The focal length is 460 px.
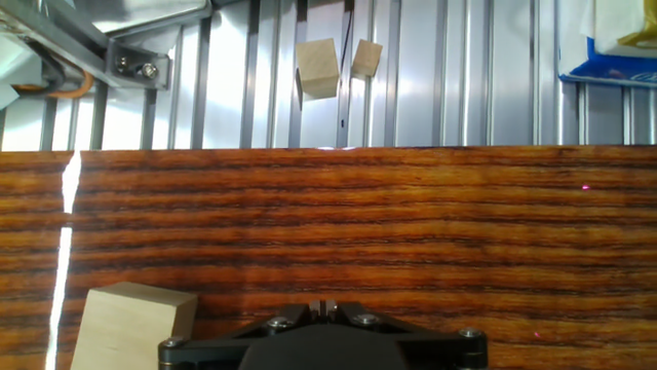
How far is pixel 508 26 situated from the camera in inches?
15.77

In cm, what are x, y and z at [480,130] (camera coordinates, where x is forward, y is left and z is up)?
(39.2, -12.6, 4.3)

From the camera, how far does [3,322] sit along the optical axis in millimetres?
365

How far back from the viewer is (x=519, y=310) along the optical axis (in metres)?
0.377

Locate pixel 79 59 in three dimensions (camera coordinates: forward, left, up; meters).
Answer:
(0.316, 0.171, 0.082)

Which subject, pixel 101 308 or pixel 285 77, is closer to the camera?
pixel 101 308

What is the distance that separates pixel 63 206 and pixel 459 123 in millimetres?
331

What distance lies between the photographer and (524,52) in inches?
15.70

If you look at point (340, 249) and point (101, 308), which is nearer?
point (101, 308)

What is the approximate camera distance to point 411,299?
375 millimetres

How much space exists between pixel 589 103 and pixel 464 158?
11.9 centimetres

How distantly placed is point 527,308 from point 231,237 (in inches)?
9.69

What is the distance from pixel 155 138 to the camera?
15.09 inches

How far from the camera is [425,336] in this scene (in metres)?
0.125

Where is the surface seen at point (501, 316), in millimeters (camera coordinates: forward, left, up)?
(376, -137, -109)

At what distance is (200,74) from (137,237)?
143 mm

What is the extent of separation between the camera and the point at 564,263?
38.1cm

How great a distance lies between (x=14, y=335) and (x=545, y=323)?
0.422 m

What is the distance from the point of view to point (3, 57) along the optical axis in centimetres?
33.4

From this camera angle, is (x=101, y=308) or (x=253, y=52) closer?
(x=101, y=308)

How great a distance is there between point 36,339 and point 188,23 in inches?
11.07
